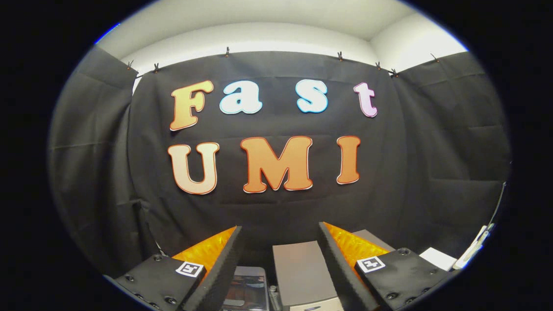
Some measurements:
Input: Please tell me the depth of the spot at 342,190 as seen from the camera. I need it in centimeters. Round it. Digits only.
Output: 95
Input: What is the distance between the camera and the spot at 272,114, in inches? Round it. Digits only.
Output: 36
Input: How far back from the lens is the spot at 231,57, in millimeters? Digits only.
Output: 900
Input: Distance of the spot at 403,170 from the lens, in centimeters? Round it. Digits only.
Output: 104
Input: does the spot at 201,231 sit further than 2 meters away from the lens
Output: no
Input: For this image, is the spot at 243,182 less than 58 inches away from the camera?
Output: yes
